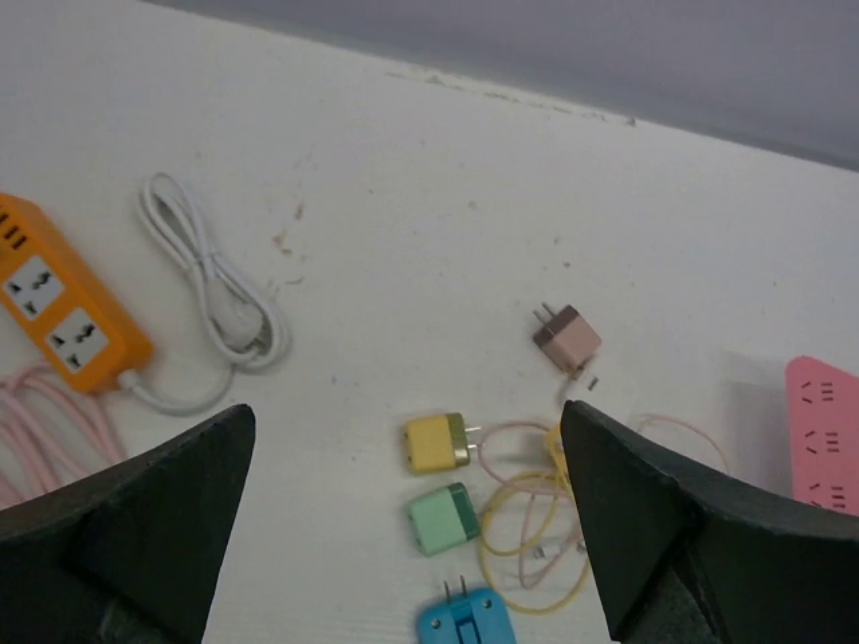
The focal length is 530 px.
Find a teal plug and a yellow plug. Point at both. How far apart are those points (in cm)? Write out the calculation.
Teal plug: pixel (443, 515), depth ≈ 37.8 cm
Yellow plug: pixel (436, 442), depth ≈ 39.5 cm
Difference across the image ≈ 5.0 cm
Depth difference = 39.5 - 37.8 = 1.7 cm
Straight-line distance = √(difference across the image² + depth difference²) = √(5.0² + 1.7²) = 5.3 cm
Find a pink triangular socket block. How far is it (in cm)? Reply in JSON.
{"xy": [822, 389], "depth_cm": 42.6}
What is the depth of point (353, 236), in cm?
46.6
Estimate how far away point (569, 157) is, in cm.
55.6
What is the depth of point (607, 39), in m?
0.545
